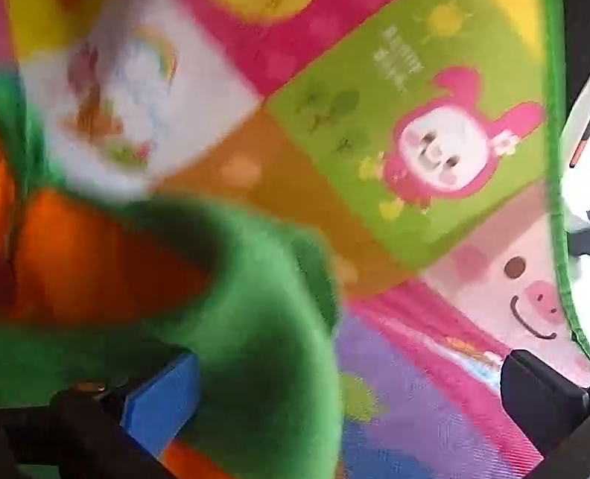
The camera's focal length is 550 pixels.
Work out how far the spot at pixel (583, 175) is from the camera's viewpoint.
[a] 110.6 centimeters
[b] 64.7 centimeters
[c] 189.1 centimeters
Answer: [c]
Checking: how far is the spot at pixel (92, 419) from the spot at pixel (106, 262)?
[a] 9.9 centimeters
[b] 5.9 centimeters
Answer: [a]
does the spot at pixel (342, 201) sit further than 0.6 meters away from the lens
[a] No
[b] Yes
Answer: [a]
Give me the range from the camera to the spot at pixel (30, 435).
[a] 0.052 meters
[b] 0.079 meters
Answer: [b]
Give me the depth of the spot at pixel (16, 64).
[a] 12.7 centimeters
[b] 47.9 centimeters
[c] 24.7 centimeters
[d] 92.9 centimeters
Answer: [b]
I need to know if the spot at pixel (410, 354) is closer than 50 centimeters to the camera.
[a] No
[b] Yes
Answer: [b]
